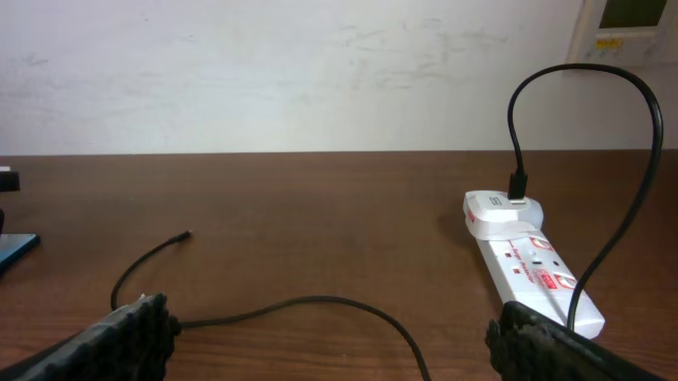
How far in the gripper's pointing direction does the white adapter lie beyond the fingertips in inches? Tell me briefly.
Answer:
6.7 inches from the fingertips.
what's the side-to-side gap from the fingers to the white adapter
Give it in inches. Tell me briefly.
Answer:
I'd say 6.8 inches to the right.
